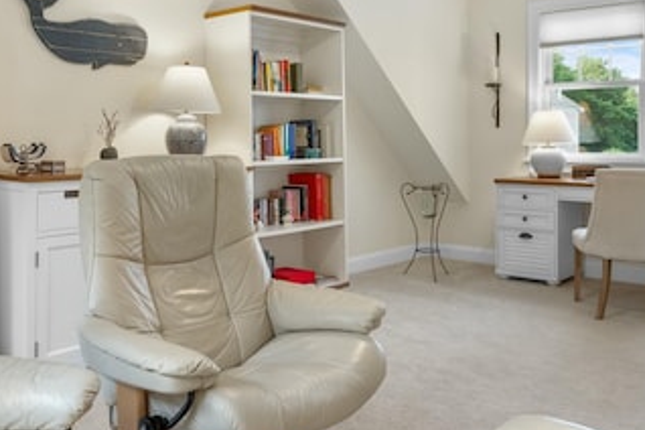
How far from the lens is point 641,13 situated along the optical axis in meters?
5.24

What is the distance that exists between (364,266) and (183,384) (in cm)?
384

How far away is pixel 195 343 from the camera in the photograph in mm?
2271

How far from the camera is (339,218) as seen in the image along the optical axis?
15.8 feet

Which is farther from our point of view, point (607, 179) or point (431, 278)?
point (431, 278)

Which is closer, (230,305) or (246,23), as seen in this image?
(230,305)

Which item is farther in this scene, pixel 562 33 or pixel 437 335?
pixel 562 33

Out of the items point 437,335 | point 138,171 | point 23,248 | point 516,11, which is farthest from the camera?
point 516,11

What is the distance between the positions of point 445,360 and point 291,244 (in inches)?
67.7

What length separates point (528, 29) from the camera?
18.8ft

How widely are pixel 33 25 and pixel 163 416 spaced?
2.31 metres

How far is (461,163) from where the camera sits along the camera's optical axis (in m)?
6.01

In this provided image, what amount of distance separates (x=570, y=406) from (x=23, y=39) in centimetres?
295

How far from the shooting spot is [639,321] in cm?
423

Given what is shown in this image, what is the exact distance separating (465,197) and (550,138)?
102 cm

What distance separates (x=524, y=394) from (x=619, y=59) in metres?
3.32

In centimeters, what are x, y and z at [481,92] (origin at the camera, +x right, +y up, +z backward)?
(134, 105, -601)

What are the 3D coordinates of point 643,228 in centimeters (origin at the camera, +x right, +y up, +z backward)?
(180, -6, -414)

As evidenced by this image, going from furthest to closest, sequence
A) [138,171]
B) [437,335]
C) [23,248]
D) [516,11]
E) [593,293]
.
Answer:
[516,11], [593,293], [437,335], [23,248], [138,171]

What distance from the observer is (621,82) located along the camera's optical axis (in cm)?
539

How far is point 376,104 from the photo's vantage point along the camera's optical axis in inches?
215

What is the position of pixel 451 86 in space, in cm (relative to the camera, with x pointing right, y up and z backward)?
(106, 107, -586)

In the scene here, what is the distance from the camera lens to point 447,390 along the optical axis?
10.2 ft
